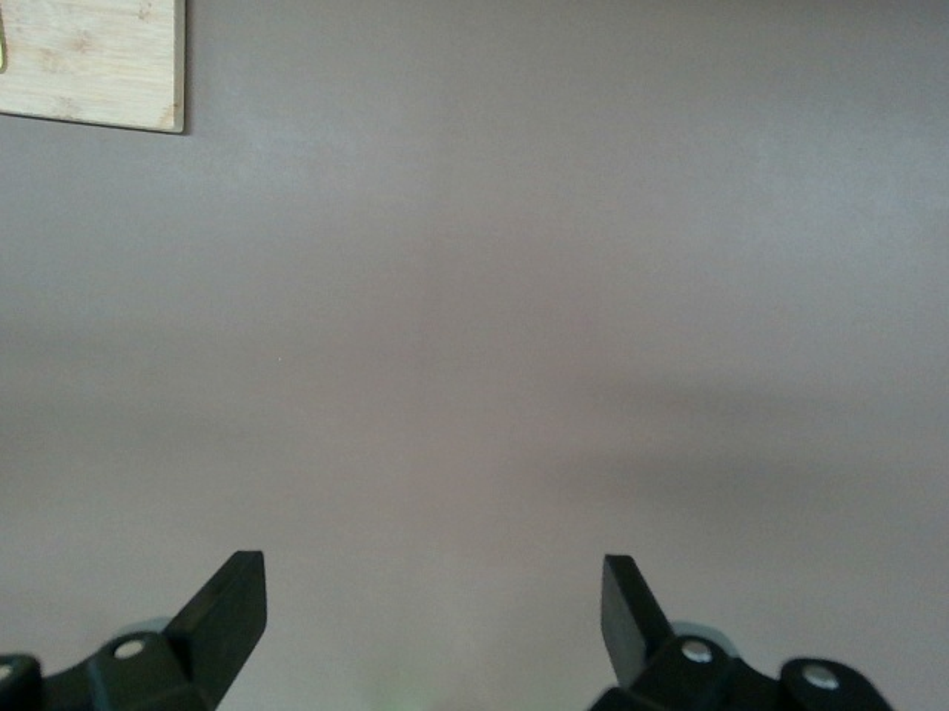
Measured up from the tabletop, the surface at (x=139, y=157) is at 0.000 meters.
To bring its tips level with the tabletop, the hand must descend 0.399 meters.
